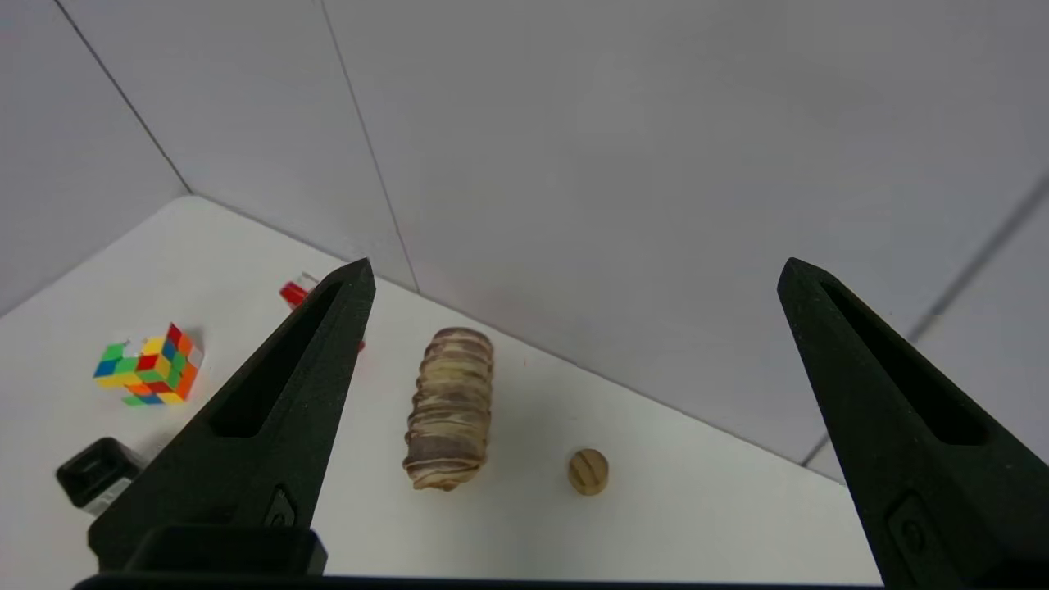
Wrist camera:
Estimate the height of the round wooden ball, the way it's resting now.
26 mm
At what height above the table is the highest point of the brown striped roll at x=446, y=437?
43 mm
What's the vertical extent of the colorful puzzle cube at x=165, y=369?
54 mm
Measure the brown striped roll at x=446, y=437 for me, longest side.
145 mm
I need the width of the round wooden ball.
32 mm
